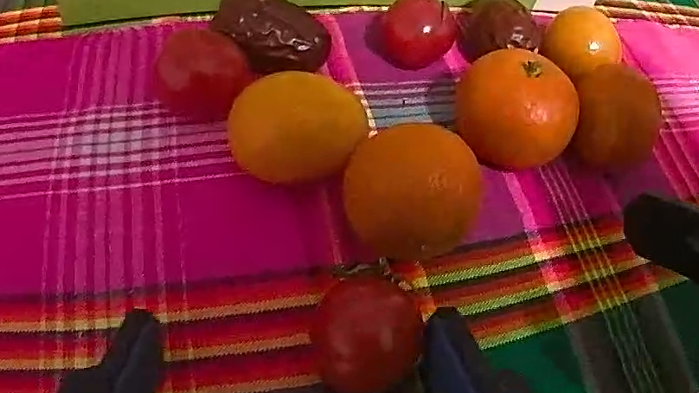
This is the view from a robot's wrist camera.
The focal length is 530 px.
Operator: Suppose someone insists the red cherry tomato at (419,23) is not closer to the camera than the small red tomato at (366,325). Are they wrong or right?
a: wrong
b: right
Robot: b
Operator: If the picture were flipped upside down, would the small red tomato at (366,325) be below the red cherry tomato at (419,23)?
a: no
b: yes
Robot: a
